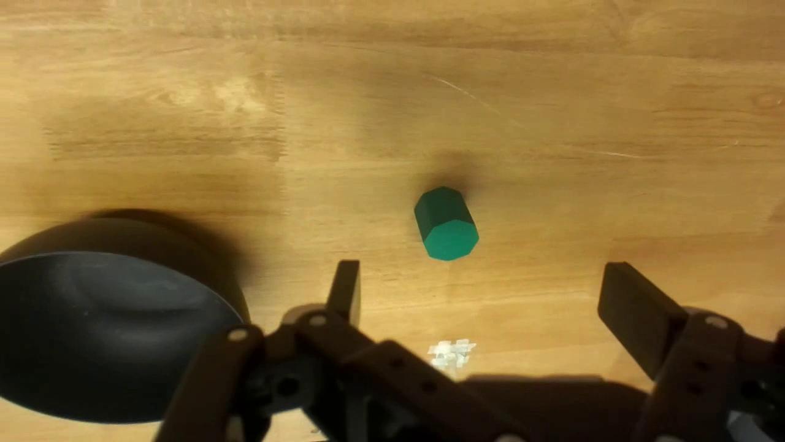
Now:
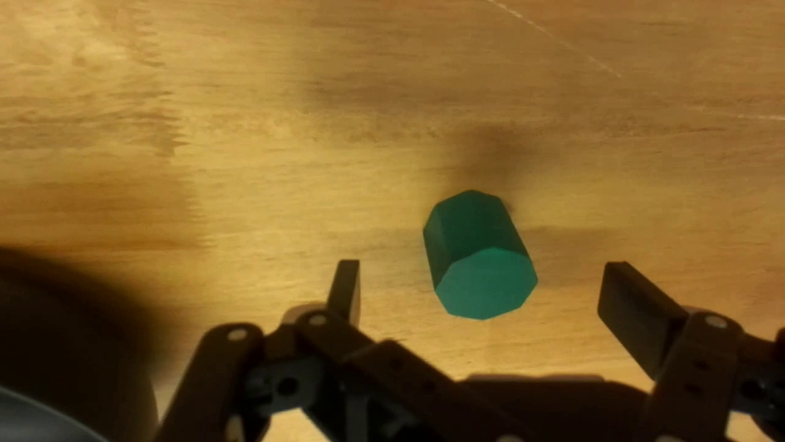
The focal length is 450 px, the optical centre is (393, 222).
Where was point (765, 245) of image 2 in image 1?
[610, 225]
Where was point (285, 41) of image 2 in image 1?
[351, 104]
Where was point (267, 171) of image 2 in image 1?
[328, 172]
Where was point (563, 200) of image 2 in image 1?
[495, 194]
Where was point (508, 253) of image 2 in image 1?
[463, 223]
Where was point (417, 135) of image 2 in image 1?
[415, 155]
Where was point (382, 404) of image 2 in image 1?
on the gripper
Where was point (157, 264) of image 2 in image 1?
[252, 224]
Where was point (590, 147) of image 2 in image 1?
[510, 165]
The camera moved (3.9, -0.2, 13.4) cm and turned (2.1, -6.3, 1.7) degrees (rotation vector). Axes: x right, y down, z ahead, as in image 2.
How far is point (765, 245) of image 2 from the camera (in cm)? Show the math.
In image 1: (610, 225)
Lens distortion: small
With the camera's turn undone = (610, 225) rotated by (-2.1, 6.3, -1.7) degrees = (675, 235)
Shift in x = 675 − 765 = -90 px
Pixels from centre = 675 − 393 = 282 px
Depth = (focal length × move right − pixels from centre × move ahead) / shift = (450 × 3.9 − 282 × 13.4) / (-90) = (1755 − 3778.8) / (-90) = -2023.8 / (-90) = 22.5 cm
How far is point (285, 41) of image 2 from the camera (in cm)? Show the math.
In image 1: (351, 104)
Lens distortion: small
With the camera's turn undone = (351, 104) rotated by (-2.1, 6.3, -1.7) degrees = (398, 123)
Shift in x = 398 − 285 = 113 px
Pixels from centre = 398 − 393 = 5 px
Depth = (focal length × move right − pixels from centre × move ahead) / shift = (450 × 3.9 − 5 × 13.4) / 113 = (1755 − 67) / 113 = 1688 / 113 = 14.9 cm
